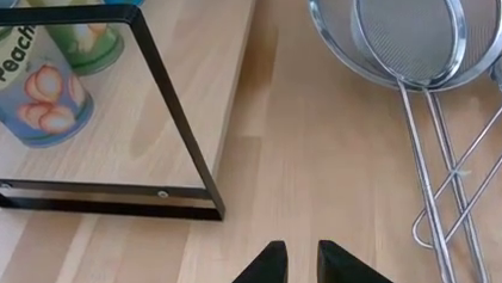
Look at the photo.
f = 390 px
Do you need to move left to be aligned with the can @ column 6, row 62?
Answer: yep
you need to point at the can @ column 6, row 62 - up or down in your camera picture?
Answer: up
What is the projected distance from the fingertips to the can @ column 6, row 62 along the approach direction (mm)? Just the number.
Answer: 162
